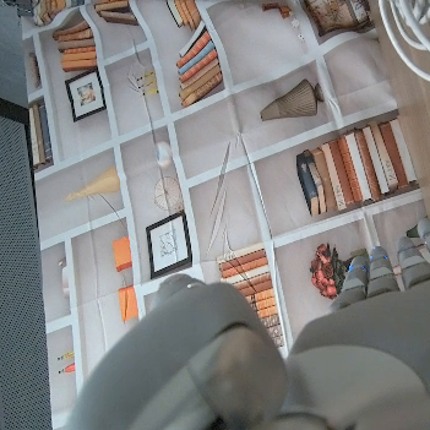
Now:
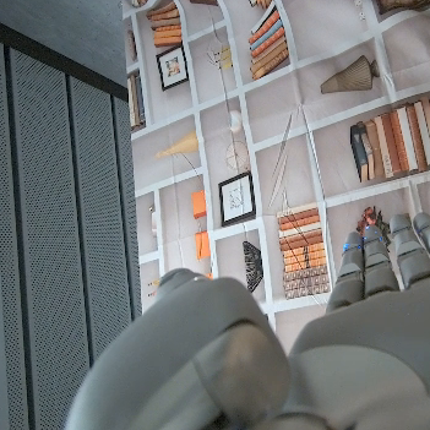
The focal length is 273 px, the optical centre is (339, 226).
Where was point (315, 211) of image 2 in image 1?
[261, 252]
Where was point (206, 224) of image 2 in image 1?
[132, 278]
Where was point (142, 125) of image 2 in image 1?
[49, 163]
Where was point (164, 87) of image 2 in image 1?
[76, 117]
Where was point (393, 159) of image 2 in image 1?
[345, 189]
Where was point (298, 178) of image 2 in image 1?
[240, 216]
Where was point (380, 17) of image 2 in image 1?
[320, 39]
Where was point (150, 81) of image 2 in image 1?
[57, 111]
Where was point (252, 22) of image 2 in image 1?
[180, 44]
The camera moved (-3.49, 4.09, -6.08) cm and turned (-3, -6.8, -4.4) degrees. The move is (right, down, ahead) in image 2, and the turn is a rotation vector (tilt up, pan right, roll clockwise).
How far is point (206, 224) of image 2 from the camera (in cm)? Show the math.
Same point in image 1: (132, 278)
Lens distortion: small
Corrected for the turn = (132, 278) rotated by (3, 6.8, 4.4) degrees = (178, 246)
Disparity in x = 178 − 206 = -28 px
Pixels from centre = 178 − 339 = -161 px
Depth = (focal length × move right − pixels from centre × move ahead) / disparity = (273 × (-3.49) − (-161) × (-6.08)) / (-28) = (-952.77 − 978.88) / (-28) = -1931.65 / (-28) = 69.0 cm
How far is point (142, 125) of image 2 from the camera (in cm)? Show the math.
Same point in image 1: (49, 163)
Lens distortion: small, but non-square pixels can throw off triangulation
Depth ≈ 77.0 cm
